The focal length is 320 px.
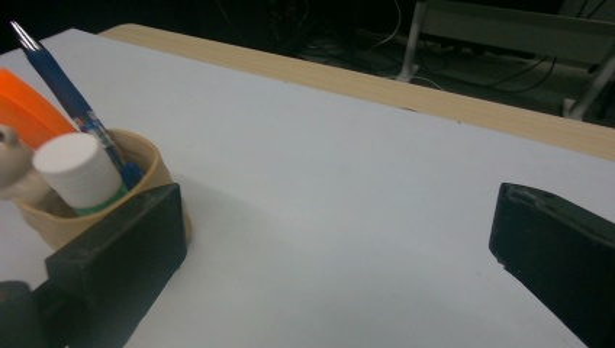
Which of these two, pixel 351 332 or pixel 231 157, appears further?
pixel 231 157

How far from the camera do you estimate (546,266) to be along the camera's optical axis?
2.83 inches

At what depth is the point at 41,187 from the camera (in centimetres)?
15.8

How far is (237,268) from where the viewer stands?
209mm

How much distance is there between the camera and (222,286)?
20.1 cm

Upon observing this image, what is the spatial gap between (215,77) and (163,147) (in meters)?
0.134

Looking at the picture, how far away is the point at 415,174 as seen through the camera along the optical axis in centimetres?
26.8

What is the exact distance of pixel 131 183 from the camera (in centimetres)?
18.5

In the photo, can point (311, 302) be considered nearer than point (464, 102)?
Yes

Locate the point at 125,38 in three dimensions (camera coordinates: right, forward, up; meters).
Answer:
(-0.303, 0.523, 0.226)

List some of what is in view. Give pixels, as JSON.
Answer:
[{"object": "cup", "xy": [145, 167]}]

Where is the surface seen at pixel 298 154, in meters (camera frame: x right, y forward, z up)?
(-0.008, 0.288, 0.017)

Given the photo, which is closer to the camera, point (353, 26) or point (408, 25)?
point (353, 26)

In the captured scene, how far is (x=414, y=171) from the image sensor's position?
270mm

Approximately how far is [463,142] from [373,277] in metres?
0.169

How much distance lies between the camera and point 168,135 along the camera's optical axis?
0.311 m

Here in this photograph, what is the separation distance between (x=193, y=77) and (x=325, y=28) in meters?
1.649

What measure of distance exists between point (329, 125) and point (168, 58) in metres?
0.263
